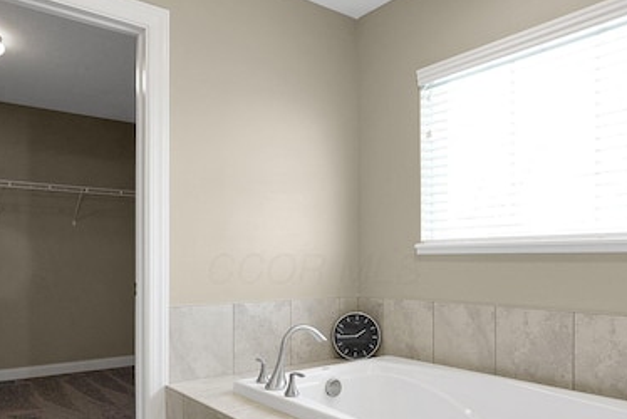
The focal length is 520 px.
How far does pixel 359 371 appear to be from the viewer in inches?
94.3

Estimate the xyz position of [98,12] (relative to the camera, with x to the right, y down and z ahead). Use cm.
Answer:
(-89, -81, 226)

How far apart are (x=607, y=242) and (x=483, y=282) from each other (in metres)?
0.60

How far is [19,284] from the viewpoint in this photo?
4558mm

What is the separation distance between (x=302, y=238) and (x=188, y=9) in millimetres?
1246

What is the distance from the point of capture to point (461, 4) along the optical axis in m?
2.62

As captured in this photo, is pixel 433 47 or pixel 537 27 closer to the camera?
pixel 537 27

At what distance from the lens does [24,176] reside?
4.67 meters

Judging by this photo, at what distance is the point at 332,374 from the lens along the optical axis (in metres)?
2.29

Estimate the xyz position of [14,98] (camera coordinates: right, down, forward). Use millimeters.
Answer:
(-2573, -938, 4591)

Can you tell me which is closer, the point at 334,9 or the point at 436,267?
the point at 436,267

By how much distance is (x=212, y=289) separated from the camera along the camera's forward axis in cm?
246

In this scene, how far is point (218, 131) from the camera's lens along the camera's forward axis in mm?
2563

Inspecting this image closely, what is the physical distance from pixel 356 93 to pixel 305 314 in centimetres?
137

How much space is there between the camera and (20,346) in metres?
4.51

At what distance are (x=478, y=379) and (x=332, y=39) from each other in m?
2.04

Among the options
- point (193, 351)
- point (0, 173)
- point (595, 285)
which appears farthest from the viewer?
point (0, 173)

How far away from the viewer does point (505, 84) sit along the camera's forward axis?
243cm

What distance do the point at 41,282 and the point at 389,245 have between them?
3.45 meters

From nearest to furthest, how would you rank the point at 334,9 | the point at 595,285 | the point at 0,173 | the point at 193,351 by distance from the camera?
the point at 595,285 < the point at 193,351 < the point at 334,9 < the point at 0,173

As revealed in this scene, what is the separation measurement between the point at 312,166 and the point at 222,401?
1429mm

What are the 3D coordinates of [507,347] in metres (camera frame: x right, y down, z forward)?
(0.86, 0.62, 2.24)

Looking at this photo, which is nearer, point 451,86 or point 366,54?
point 451,86
